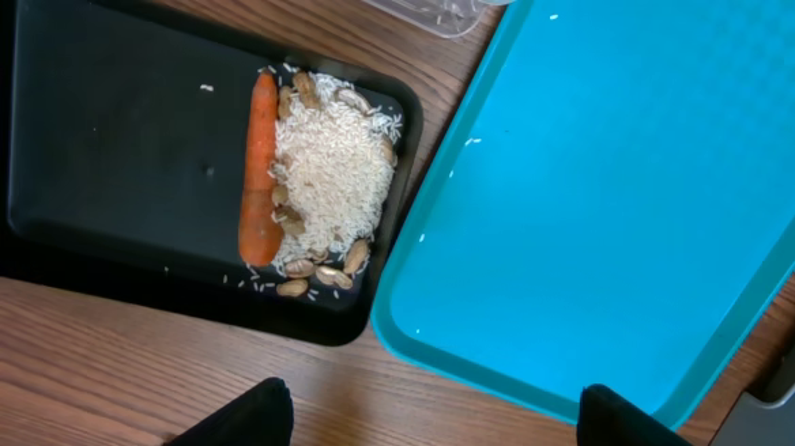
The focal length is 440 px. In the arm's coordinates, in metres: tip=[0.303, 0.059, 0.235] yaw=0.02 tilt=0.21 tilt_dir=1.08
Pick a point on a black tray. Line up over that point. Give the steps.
Black tray: pixel (125, 140)
Where the gripper would land: (402, 205)
Gap right in the picture ≈ -0.185 m
Gap up in the picture ≈ 0.047 m
Picture right, in the arm's axes = (cos(yaw), sin(yaw)) = (cos(0.02), sin(0.02)) = (1.000, 0.020)
Picture up, in the arm's axes = (-sin(yaw), cos(yaw)) = (-0.020, 1.000)
Move = gap right · picture right + gap up · picture up = -0.185 · (1.000, 0.020) + 0.047 · (-0.020, 1.000) = (-0.186, 0.043) m
Goal = tip + move = (0.303, 0.059) + (-0.186, 0.043) = (0.117, 0.102) m
Distance to move = √((-0.186)² + 0.043²) = 0.191 m
Lined up to begin with (within 0.02 m)? 0.191 ≥ 0.02, so no
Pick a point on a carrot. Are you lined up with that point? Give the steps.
Carrot: pixel (262, 233)
Where the gripper would land: (402, 205)
Gap right in the picture ≈ -0.094 m
Gap up in the picture ≈ -0.013 m
Picture right, in the arm's axes = (cos(yaw), sin(yaw)) = (cos(0.02), sin(0.02)) = (1.000, 0.020)
Picture up, in the arm's axes = (-sin(yaw), cos(yaw)) = (-0.020, 1.000)
Move = gap right · picture right + gap up · picture up = -0.094 · (1.000, 0.020) + (-0.013) · (-0.020, 1.000) = (-0.094, -0.015) m
Goal = tip + move = (0.303, 0.059) + (-0.094, -0.015) = (0.209, 0.044) m
Distance to move = √((-0.094)² + (-0.015)²) = 0.095 m
Lined up (within 0.02 m)? 0.095 ≥ 0.02, so no
